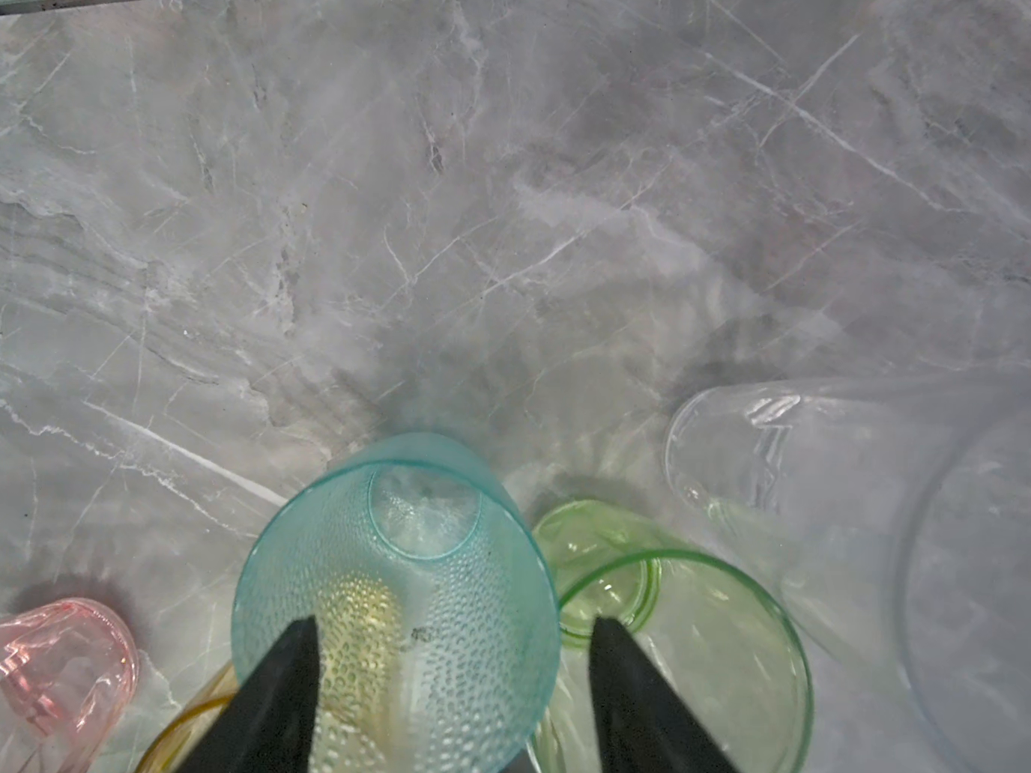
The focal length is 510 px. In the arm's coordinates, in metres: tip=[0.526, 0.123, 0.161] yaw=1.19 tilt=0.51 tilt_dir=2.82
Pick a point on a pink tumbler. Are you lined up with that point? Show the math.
Pink tumbler: pixel (10, 685)
Going straight down, the gripper lands at: (452, 485)
Gap right in the picture ≈ -0.161 m
Gap up in the picture ≈ -0.057 m
Picture right, in the arm's axes = (cos(yaw), sin(yaw)) = (cos(1.19), sin(1.19)) = (0.372, 0.928)
Picture up, in the arm's axes = (-sin(yaw), cos(yaw)) = (-0.928, 0.372)
Move = gap right × picture right + gap up × picture up = -0.161 × (0.372, 0.928) + (-0.057) × (-0.928, 0.372) = (-0.007, -0.171) m
New position = tip + move = (0.526, 0.123) + (-0.007, -0.171) = (0.519, -0.048) m
Length of the move = √((-0.007)² + (-0.171)²) = 0.171 m
Lined up (within 0.02 m)? 0.171 ≥ 0.02, so no
